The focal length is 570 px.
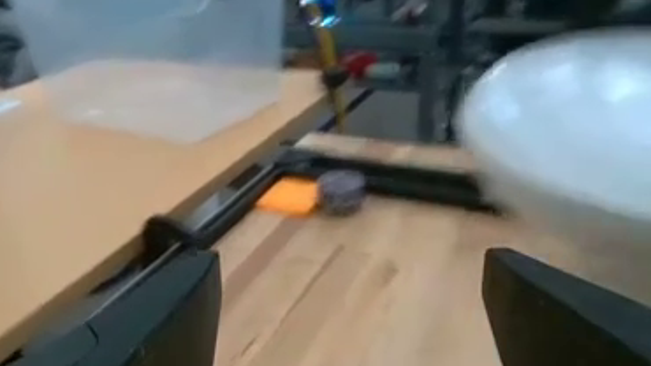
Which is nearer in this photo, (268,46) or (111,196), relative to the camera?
(111,196)

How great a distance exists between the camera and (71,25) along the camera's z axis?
959mm

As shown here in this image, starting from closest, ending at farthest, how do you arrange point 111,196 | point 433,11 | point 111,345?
point 111,345
point 111,196
point 433,11

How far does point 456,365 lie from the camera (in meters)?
0.503

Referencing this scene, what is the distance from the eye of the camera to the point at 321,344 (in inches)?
20.95

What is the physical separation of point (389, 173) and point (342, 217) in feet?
0.381

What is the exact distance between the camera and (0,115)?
1150mm

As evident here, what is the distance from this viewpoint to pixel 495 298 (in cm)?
10.3

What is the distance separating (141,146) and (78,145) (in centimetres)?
12.2

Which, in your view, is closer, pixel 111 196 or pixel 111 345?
pixel 111 345

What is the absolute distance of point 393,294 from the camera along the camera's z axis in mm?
595

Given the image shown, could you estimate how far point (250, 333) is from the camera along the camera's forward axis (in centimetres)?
54.7

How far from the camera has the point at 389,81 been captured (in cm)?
296.6

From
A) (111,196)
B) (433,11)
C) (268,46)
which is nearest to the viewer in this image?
(111,196)

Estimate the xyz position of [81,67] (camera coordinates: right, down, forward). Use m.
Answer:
(-0.443, -0.209, 1.012)

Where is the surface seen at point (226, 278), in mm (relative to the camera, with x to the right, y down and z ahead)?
(-111, 106, 630)

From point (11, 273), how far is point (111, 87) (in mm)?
463

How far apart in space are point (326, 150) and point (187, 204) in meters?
0.258

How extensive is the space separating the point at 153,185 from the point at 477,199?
0.451 meters

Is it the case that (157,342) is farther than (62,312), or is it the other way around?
(62,312)

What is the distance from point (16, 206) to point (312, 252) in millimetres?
430

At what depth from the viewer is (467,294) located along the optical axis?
0.592m

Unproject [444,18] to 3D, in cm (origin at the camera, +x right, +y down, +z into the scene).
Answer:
(56.6, -78.9, 275.2)
